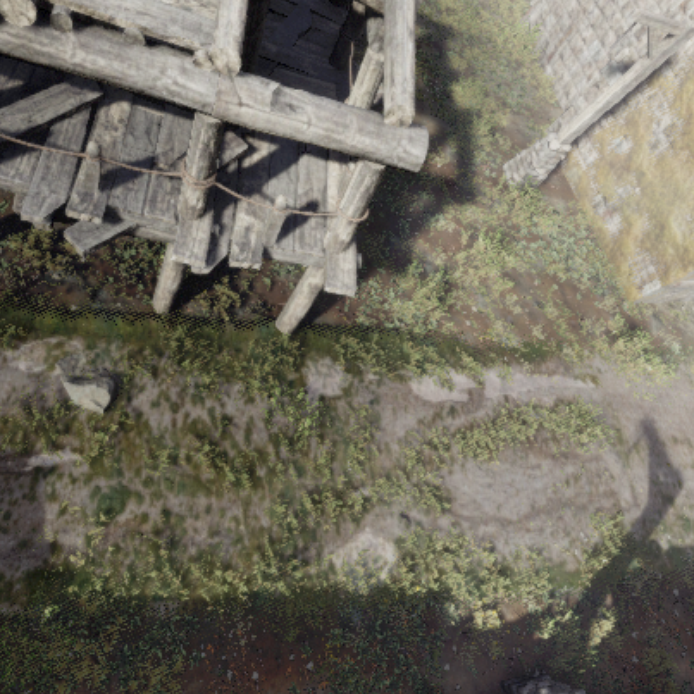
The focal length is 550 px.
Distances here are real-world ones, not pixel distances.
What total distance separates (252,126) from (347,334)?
5.66 metres

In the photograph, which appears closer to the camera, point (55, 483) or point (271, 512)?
point (55, 483)

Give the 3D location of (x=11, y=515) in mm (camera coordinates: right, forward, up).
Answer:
(-4975, 7796, -2487)

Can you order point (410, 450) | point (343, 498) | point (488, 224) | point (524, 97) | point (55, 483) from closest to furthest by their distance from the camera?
point (55, 483) → point (343, 498) → point (410, 450) → point (488, 224) → point (524, 97)

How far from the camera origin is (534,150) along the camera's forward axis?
605 inches

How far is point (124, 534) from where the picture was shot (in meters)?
8.38

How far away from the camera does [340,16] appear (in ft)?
39.1

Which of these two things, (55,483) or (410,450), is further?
(410,450)

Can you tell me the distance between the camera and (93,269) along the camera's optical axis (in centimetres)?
995

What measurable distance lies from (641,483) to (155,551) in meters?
10.2

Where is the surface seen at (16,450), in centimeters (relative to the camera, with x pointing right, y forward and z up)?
(-516, 814, -161)

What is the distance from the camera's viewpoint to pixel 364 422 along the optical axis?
10869 mm

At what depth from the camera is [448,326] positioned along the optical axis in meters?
13.1

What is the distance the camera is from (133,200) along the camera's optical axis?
7723mm

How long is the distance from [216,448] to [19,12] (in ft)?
22.7

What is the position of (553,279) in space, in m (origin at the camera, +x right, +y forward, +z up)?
(5.17, 14.80, 1.78)

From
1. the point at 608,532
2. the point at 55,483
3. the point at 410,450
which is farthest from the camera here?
the point at 608,532

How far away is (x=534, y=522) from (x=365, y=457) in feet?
12.1

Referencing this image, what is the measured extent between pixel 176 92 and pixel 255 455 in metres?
6.11

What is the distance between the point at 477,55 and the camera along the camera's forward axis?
18308mm

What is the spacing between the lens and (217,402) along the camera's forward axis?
983 cm

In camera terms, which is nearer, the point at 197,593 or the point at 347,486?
the point at 197,593

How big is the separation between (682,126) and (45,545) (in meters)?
16.0
